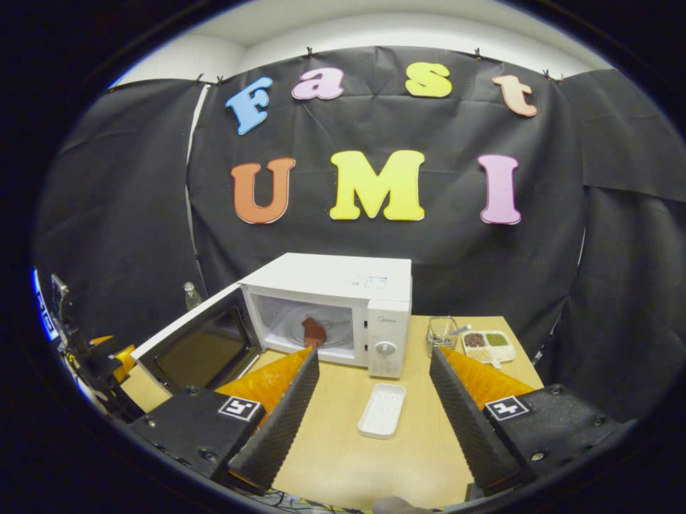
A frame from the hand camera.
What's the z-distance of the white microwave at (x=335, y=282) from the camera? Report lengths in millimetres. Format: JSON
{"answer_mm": 539}
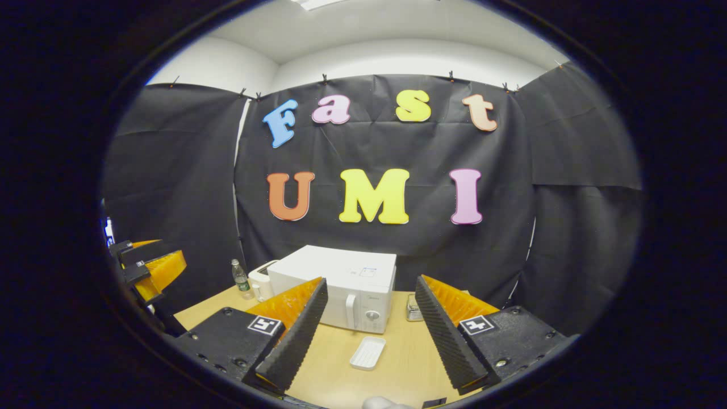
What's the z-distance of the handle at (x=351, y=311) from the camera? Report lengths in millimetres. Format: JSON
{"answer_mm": 457}
